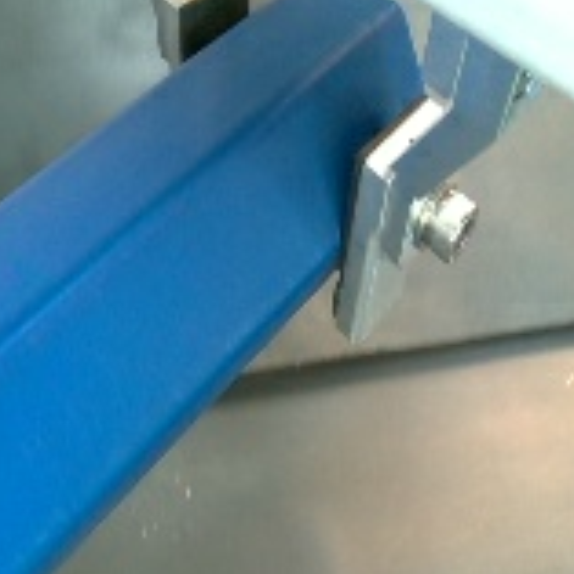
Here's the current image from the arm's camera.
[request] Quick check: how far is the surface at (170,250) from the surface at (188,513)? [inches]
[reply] 6 in
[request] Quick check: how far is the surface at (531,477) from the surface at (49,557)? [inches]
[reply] 9 in
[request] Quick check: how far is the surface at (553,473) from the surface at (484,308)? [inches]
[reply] 3 in
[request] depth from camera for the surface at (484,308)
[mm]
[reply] 309 mm
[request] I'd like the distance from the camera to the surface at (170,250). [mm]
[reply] 114 mm
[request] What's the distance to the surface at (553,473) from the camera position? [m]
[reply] 0.28 m
